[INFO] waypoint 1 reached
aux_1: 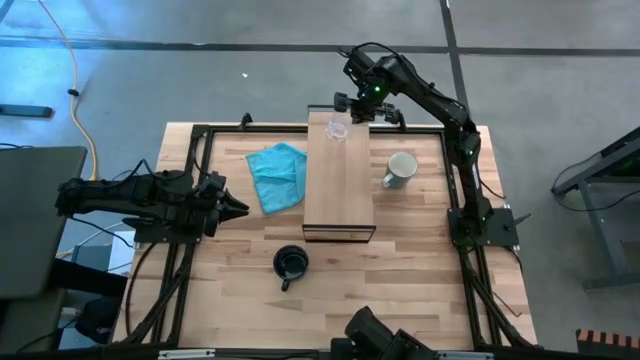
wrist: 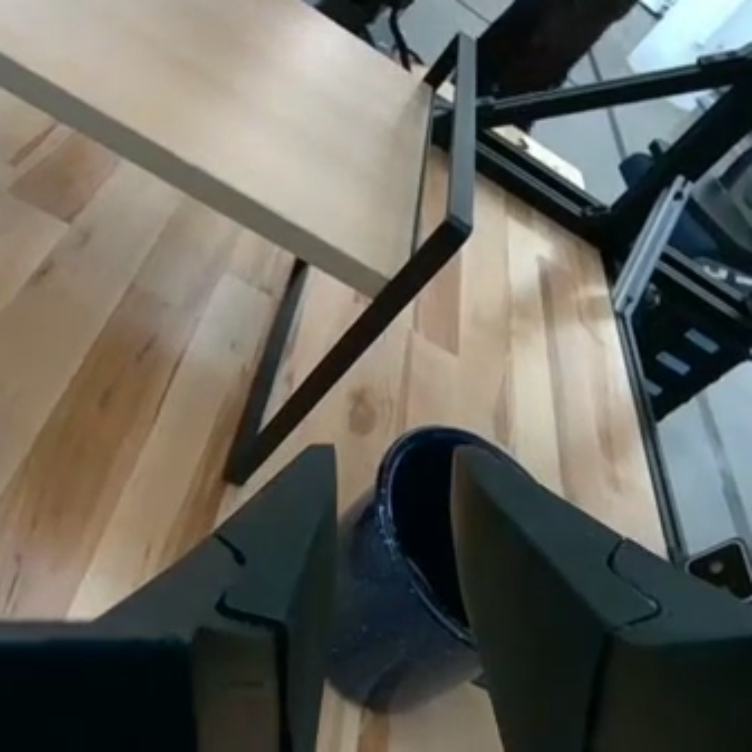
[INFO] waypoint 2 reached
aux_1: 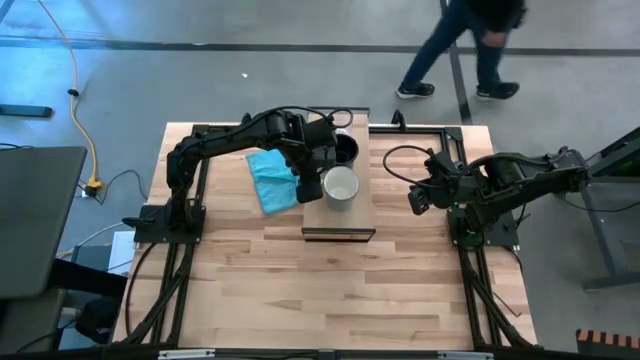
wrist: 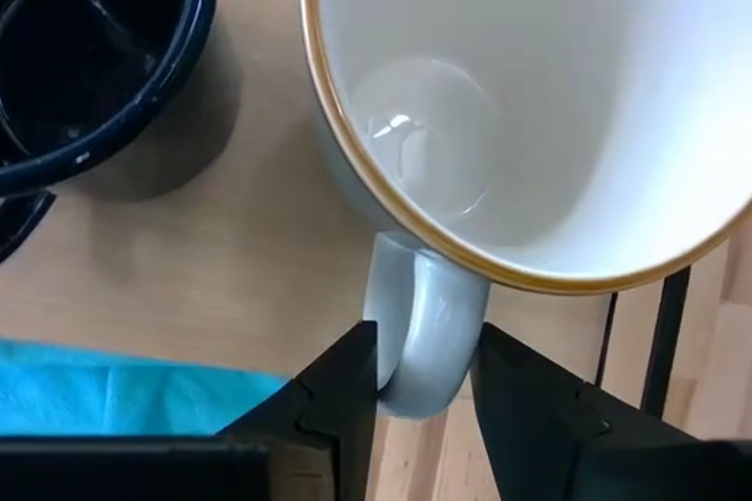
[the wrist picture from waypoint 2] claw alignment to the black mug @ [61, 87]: 13 centimetres left / 6 centimetres up.
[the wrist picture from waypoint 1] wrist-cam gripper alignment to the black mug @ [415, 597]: 2 centimetres right / 11 centimetres down.
